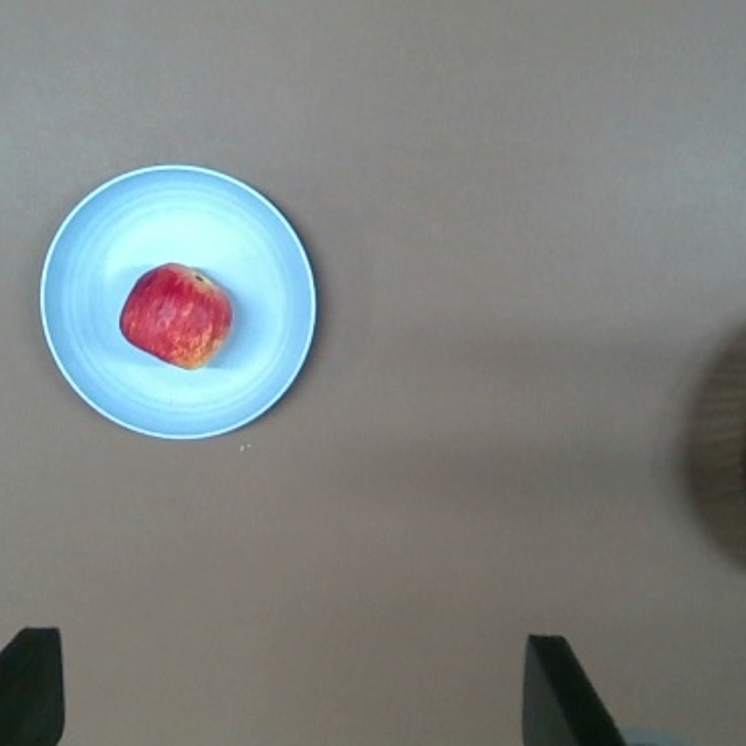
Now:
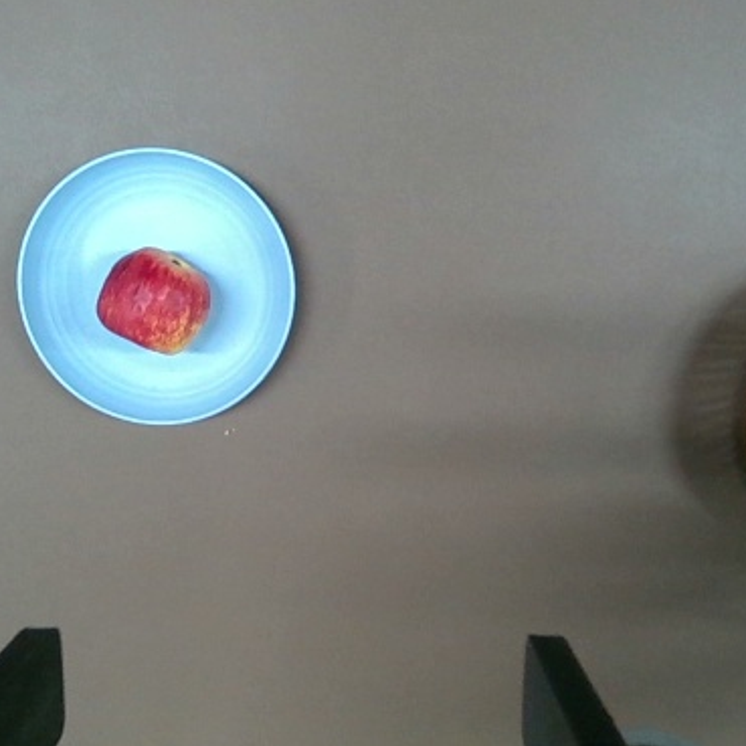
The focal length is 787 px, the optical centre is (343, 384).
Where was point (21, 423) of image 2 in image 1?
[37, 433]
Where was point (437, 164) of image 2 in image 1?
[459, 189]
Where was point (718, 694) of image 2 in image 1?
[723, 722]
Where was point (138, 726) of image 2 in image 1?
[142, 741]
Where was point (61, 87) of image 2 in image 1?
[90, 103]
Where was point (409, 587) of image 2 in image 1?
[418, 607]
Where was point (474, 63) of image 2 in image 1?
[497, 92]
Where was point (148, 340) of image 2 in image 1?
[170, 355]
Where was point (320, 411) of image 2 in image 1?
[335, 429]
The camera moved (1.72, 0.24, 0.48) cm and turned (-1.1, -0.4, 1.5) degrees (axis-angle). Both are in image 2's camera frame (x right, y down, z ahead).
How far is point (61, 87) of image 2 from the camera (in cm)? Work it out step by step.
Same point in image 1: (90, 103)
Lens distortion: small
Without the rotation = (90, 103) rotated by (1.1, 0.4, -1.5) degrees = (87, 93)
Disparity in x = 87 - 61 = 26 px
Pixels from centre = 87 - 343 = -256 px
Depth = (focal length × move right - pixels from centre × move ahead) / disparity = (787 × 1.72 - (-256) × 0.48) / 26 = (1353.64 - (-122.88)) / 26 = 1476.52 / 26 = 56.8 cm
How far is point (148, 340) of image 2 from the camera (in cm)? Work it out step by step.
Same point in image 1: (170, 355)
Lens distortion: small
Without the rotation = (170, 355) rotated by (1.1, 0.4, -1.5) degrees = (175, 344)
Disparity in x = 175 - 148 = 27 px
Pixels from centre = 175 - 343 = -168 px
Depth = (focal length × move right - pixels from centre × move ahead) / disparity = (787 × 1.72 - (-168) × 0.48) / 27 = (1353.64 - (-80.64)) / 27 = 1434.28 / 27 = 53.1 cm
